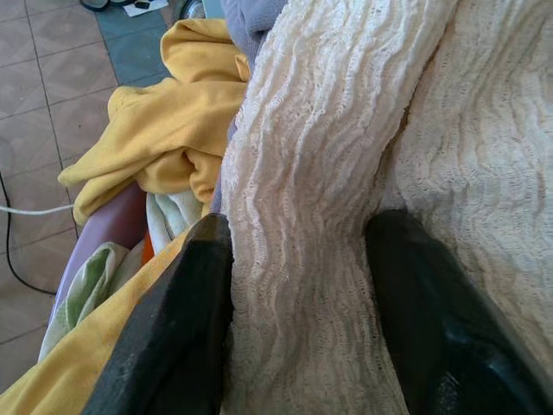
estimated depth of the surface at x=329, y=294: 3.2 inches
pixel of the cream towel: x=346, y=172
the surface at x=261, y=335 observed depth: 2.7 inches
